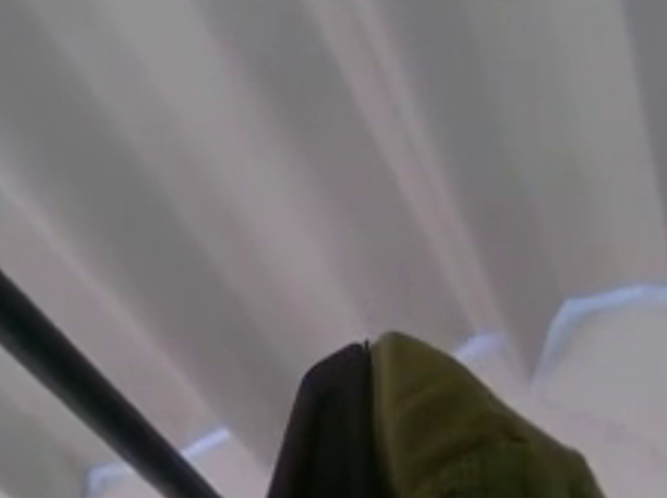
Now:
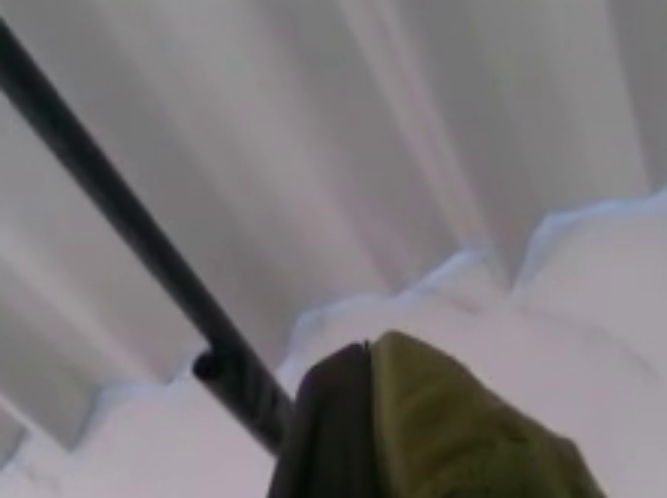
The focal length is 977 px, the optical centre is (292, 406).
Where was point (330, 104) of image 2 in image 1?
[342, 193]
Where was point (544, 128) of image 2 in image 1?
[567, 216]
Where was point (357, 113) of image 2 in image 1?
[370, 202]
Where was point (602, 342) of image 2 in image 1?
[626, 443]
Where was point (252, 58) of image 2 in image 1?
[259, 149]
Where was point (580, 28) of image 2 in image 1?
[610, 119]
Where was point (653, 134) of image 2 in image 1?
out of view
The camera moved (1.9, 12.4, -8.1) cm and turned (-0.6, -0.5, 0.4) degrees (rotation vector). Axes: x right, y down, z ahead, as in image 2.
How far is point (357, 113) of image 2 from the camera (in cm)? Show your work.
In image 1: (370, 202)
Lens distortion: small
Corrected for the turn = (370, 202) rotated by (0.6, 0.5, -0.4) degrees = (377, 191)
Shift in y = 191 - 113 = 78 px
Pixels from centre = 191 - 406 = -215 px
Depth = (focal length * move down - pixels from centre * move ahead) / shift = (977 * 12.4 - (-215) * (-8.1)) / 78 = (12114.8 - 1741.5) / 78 = 10373.3 / 78 = 133.0 cm
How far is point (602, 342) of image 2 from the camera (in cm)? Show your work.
In image 1: (626, 443)
Lens distortion: small
Corrected for the turn = (626, 443) rotated by (0.6, 0.5, -0.4) degrees = (636, 430)
Shift in y = 430 - 342 = 88 px
Pixels from centre = 430 - 406 = 24 px
Depth = (focal length * move down - pixels from centre * move ahead) / shift = (977 * 12.4 - 24 * (-8.1)) / 88 = (12114.8 - (-194.4)) / 88 = 12309.2 / 88 = 139.9 cm
